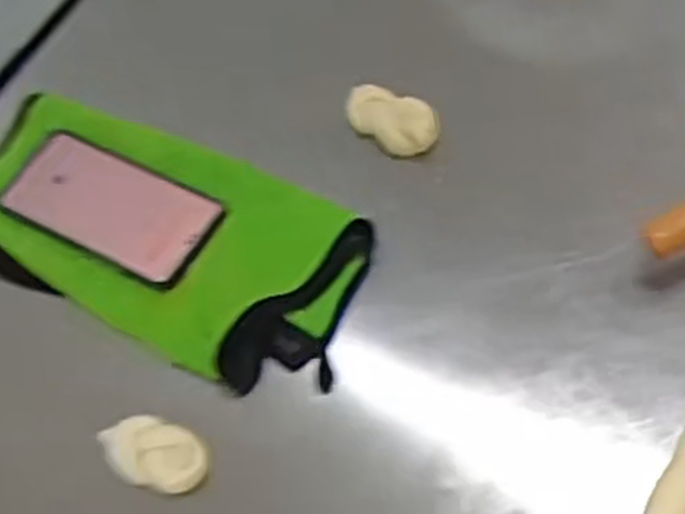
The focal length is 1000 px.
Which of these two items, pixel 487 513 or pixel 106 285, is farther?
pixel 106 285

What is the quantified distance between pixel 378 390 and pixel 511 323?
9.7cm

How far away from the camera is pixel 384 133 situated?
714 mm

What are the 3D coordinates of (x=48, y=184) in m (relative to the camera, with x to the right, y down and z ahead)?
(-0.201, -0.048, 0.745)

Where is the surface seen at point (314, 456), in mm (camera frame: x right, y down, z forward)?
(-17, 130, 651)

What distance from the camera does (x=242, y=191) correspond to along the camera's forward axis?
2.335ft

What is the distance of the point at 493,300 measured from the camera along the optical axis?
65.6cm

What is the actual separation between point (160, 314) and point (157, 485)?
4.56 inches

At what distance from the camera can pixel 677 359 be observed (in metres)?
0.606

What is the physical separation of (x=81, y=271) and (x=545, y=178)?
0.324 meters

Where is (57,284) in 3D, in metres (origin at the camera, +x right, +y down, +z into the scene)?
(-0.191, 0.021, 0.721)

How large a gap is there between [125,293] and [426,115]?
0.779 ft

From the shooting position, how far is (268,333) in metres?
0.656

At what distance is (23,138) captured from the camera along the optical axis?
768 mm

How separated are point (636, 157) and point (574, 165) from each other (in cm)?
4.5

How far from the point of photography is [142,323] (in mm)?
685

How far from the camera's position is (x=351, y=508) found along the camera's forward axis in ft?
2.067

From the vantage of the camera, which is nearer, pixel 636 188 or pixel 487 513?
pixel 487 513

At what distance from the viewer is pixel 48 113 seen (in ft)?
2.510

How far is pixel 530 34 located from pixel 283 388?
32.6cm
